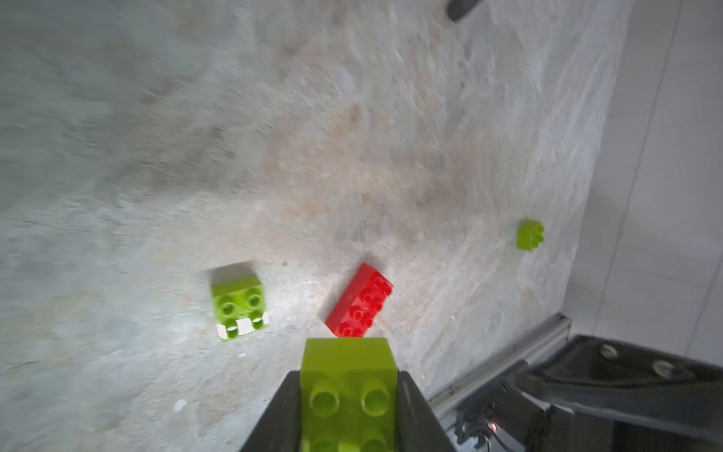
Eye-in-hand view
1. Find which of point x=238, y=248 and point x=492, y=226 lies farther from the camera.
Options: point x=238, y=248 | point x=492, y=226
point x=492, y=226
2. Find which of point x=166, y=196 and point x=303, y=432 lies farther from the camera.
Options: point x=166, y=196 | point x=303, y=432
point x=166, y=196
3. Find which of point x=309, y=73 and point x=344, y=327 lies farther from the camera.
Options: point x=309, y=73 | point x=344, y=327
point x=344, y=327
